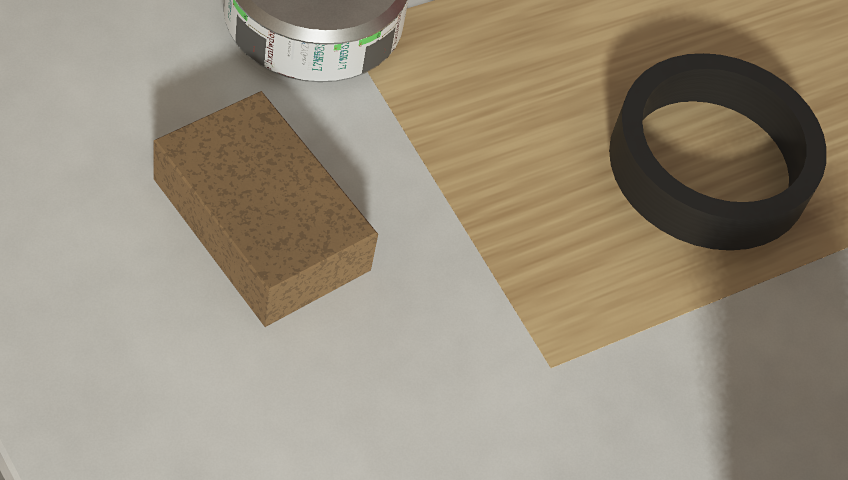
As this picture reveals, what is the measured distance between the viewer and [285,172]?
2.116ft

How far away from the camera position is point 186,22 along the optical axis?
72.2 centimetres

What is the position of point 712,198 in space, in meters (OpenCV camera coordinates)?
(0.126, -0.018, 0.675)

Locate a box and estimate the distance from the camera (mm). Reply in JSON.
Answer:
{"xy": [263, 207], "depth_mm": 633}

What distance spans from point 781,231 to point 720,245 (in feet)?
0.098

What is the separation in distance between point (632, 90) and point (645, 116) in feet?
0.086

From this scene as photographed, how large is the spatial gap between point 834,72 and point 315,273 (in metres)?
0.297

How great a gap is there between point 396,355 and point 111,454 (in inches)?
4.80

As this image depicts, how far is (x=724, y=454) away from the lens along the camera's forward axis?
632 millimetres

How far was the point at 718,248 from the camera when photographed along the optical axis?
0.689 meters

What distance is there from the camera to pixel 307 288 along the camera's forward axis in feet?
2.073

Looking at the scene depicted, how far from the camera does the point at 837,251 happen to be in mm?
699

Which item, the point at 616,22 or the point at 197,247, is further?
the point at 616,22

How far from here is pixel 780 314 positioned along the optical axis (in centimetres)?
67.5

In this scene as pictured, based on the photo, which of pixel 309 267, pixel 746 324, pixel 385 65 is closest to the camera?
pixel 309 267

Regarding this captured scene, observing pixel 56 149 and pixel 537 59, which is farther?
pixel 537 59

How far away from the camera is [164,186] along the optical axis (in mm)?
660

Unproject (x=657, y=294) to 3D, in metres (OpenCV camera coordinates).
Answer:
(0.101, 0.024, 0.671)
